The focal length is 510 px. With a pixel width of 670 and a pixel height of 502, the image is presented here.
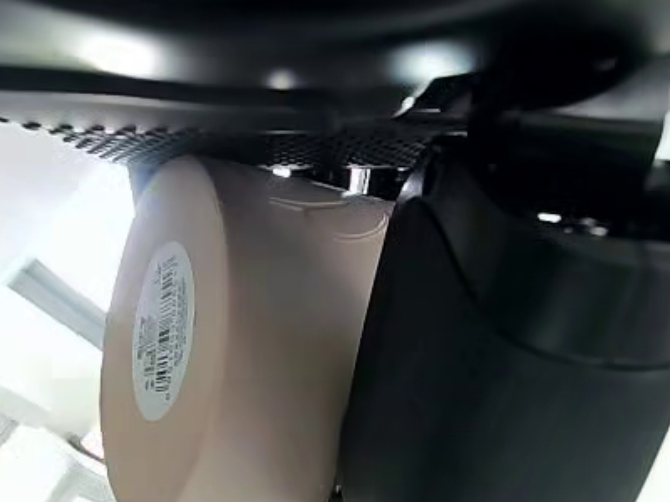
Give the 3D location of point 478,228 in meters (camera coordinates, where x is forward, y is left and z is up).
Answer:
(0.056, -0.015, 0.002)

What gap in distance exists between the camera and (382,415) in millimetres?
70

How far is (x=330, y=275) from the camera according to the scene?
8.3cm

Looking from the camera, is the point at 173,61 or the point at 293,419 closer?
the point at 173,61

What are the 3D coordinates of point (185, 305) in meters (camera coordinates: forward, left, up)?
(0.082, 0.025, -0.009)

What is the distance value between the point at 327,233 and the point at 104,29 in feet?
0.153

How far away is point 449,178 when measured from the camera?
2.37 inches

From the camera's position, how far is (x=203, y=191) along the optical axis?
3.31 inches

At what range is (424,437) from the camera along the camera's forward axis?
0.209 ft

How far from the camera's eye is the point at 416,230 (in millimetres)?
65

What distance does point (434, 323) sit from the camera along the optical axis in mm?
62

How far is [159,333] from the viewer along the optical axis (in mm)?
88

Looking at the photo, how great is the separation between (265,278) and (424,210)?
28 mm

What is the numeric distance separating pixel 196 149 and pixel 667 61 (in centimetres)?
6.8

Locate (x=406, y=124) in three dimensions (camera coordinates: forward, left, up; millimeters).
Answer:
(76, -10, 19)

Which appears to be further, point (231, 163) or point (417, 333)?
point (231, 163)

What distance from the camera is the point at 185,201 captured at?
0.088 metres

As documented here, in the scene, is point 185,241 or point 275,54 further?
point 185,241

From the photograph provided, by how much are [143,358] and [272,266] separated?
0.034 m

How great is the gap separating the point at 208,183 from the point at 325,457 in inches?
1.93
